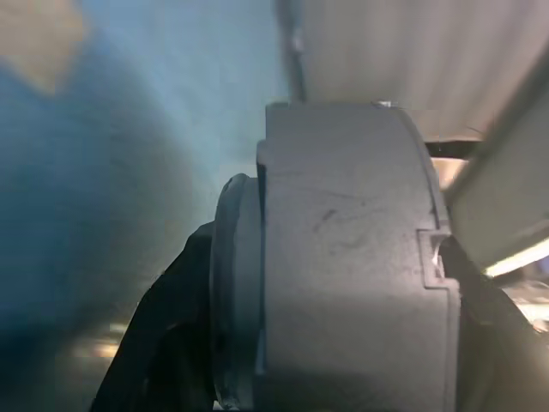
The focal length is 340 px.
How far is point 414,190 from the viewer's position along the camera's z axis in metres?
0.07

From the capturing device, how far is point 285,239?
0.193ft

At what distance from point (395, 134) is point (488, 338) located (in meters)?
0.04

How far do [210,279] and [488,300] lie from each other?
0.181 feet

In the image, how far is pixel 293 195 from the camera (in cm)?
6.2

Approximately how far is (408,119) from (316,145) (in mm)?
24

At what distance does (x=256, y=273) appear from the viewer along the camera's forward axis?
65mm

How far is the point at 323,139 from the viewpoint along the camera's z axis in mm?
68

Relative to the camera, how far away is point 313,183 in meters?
0.06

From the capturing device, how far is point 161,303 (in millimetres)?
65

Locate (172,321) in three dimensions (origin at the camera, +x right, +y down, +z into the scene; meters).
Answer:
(-0.019, 0.020, 0.061)

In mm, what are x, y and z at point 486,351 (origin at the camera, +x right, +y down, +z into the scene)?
(38, 26, 60)

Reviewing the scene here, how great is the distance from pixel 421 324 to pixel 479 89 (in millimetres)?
896

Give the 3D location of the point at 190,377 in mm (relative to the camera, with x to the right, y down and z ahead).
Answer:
(-16, 32, 64)

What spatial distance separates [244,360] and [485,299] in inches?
1.93

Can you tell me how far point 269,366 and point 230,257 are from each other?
21mm

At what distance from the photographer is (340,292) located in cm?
5.7

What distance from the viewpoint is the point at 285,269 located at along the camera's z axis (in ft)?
0.19
